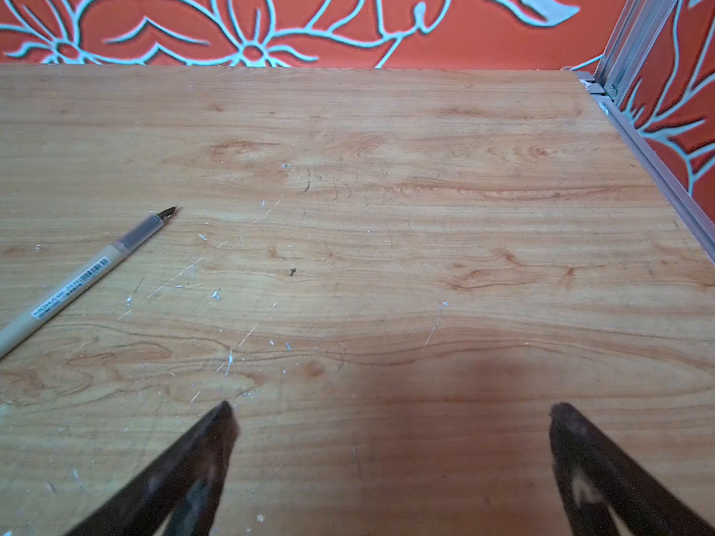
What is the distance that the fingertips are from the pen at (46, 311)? 219 millimetres
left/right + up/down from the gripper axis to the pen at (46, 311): left: 197 millimetres, down: 35 millimetres
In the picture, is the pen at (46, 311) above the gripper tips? yes
